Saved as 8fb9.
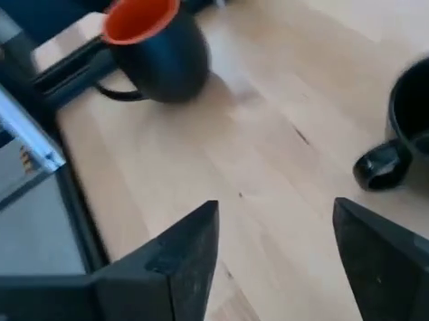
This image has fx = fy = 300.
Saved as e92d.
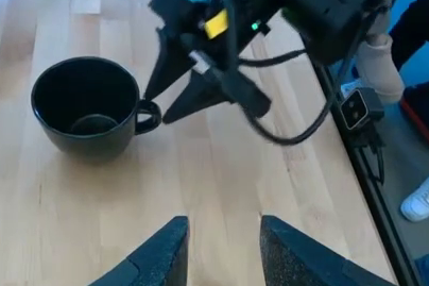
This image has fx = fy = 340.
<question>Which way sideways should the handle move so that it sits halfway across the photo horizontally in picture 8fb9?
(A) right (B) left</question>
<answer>B</answer>
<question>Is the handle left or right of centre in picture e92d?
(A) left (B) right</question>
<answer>A</answer>
